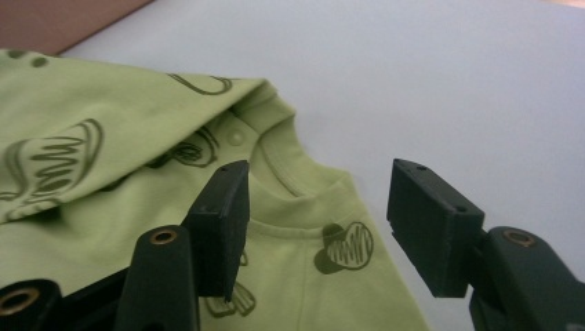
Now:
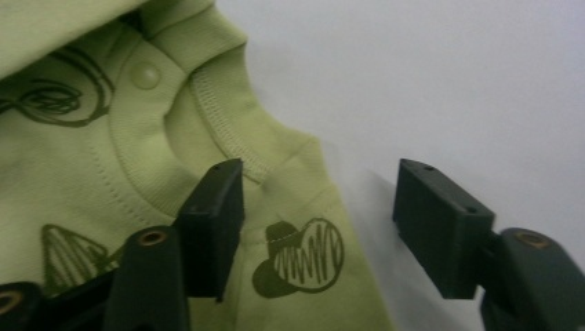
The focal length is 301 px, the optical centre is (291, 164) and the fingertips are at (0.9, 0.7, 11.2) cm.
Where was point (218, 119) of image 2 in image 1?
[279, 163]
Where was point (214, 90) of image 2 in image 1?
[275, 145]
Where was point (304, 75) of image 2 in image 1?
[334, 132]
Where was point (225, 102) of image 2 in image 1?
[282, 152]
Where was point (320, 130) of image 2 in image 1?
[348, 167]
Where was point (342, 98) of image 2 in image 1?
[362, 145]
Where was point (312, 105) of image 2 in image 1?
[341, 151]
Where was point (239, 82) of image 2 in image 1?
[291, 139]
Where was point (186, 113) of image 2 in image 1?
[258, 161]
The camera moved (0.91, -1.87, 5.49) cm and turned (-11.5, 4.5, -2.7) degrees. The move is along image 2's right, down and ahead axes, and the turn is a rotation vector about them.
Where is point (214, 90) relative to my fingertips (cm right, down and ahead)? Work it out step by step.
Match in image 1: (275, 145)
Lens distortion: small
With the camera's turn undone = (275, 145) rotated by (11.5, -4.5, 2.7) degrees = (253, 81)
Shift in x = 253 − 214 = 39 px
Pixels from centre = 253 − 291 = -38 px
Depth = (focal length × move right − pixels from centre × move ahead) ÷ shift = (301 × 0.91 − (-38) × 5.49) ÷ 39 = (273.91 − (-208.62)) ÷ 39 = 482.53 ÷ 39 = 12.4 cm
Right of the camera = (x − centre x) × depth ÷ focal length = (214 − 291) × 12.4 ÷ 301 = -3.2 cm
Down from the camera = (y − centre y) × depth ÷ focal length = (90 − 164) × 12.4 ÷ 301 = -3.0 cm
Offset = (right, down, depth) − fingertips = (-3.2, -3.0, 12.4) − (0.9, 0.7, 11.2) = (-4.1, -3.7, 1.2) cm
Between the fingers? no
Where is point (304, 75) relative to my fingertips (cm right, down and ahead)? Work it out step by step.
Match in image 1: (334, 132)
Lens distortion: small, but the point shifts too little to triangulate reliably
Estimated depth ≈ 13.6 cm
Right of the camera = (x − centre x) × depth ÷ focal length = (304 − 291) × 13.6 ÷ 301 = 0.6 cm
Down from the camera = (y − centre y) × depth ÷ focal length = (75 − 164) × 13.6 ÷ 301 = -4.0 cm
Offset = (right, down, depth) − fingertips = (0.6, -4.0, 13.6) − (0.9, 0.7, 11.2) = (-0.3, -4.7, 2.4) cm
Between the fingers? no
